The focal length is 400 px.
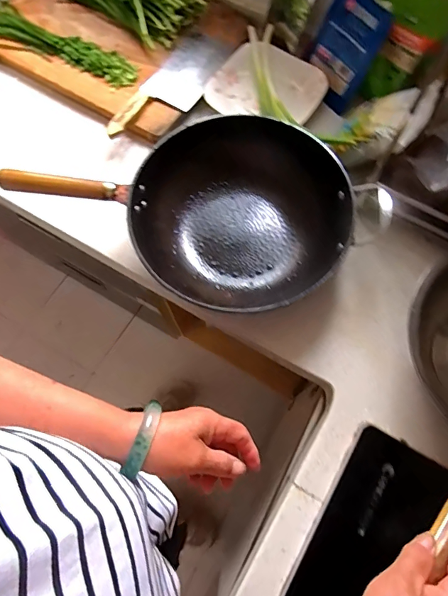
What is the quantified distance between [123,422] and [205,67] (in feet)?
2.233

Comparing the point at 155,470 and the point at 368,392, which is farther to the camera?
the point at 368,392

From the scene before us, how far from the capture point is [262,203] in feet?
2.250

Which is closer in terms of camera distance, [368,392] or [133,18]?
[368,392]

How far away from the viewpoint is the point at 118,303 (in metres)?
1.395

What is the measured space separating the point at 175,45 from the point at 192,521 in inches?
49.94

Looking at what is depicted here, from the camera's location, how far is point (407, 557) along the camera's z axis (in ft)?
1.008

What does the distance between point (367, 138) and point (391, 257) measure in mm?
194

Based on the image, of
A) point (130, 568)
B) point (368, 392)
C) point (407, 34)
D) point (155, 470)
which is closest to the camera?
point (130, 568)

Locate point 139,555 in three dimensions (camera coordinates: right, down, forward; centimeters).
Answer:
(-5.4, 16.6, 26.0)

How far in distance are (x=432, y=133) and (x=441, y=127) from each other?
0.016m

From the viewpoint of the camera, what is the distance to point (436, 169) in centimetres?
53.0

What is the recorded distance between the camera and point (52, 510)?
222mm

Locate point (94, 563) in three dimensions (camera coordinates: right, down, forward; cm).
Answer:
(-7.1, 14.7, 22.5)

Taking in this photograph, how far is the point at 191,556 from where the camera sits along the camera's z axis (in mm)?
1201

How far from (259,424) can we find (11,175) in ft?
3.302

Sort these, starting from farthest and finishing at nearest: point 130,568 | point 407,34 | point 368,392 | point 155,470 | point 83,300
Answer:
point 83,300 → point 407,34 → point 368,392 → point 155,470 → point 130,568

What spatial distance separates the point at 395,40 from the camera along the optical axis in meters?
0.639

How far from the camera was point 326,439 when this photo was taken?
55.2 centimetres

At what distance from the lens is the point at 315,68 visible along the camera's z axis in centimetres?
74.5

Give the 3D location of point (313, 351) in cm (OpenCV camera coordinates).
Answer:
(13.8, 8.3, 61.0)

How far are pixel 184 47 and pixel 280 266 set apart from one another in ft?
1.594

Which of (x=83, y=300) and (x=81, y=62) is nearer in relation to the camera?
(x=81, y=62)
